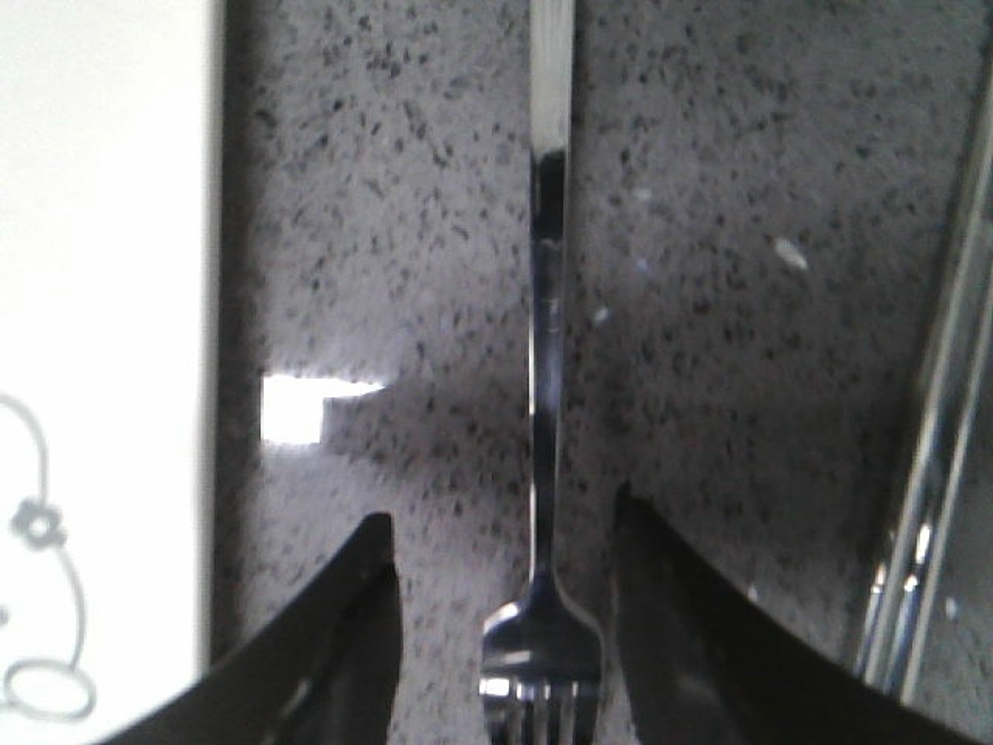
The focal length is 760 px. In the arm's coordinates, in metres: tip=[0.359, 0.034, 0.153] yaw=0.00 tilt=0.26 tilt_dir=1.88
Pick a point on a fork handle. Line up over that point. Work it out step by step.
Fork handle: pixel (546, 395)
Where the gripper would land: (524, 493)
Offset right in the picture ≈ 0.005 m
Offset up in the picture ≈ 0.020 m
Picture right, in the arm's axes = (cos(yaw), sin(yaw)) = (cos(0.00), sin(0.00)) = (1.000, 0.000)
Picture up, in the arm's axes = (-sin(yaw), cos(yaw)) = (0.000, 1.000)
Move = offset right * picture right + offset up * picture up = 0.005 * (1.000, 0.000) + 0.020 * (0.000, 1.000) = (0.005, 0.020) m
Target = tip + move = (0.359, 0.034) + (0.005, 0.020) = (0.364, 0.054) m
Length of the move = sqrt(0.005^2 + 0.020^2) = 0.021 m
Lined up to begin with (within 0.02 m)? 0.021 >= 0.02, so no
